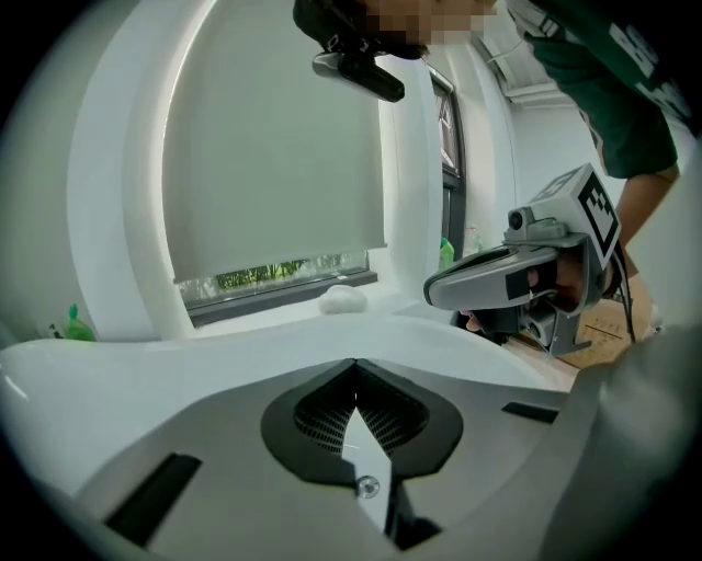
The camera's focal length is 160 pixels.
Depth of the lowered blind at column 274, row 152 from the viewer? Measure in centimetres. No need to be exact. About 39cm
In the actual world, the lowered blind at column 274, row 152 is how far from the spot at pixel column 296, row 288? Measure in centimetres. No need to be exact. About 49cm
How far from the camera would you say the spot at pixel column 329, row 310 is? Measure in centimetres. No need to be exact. About 54cm
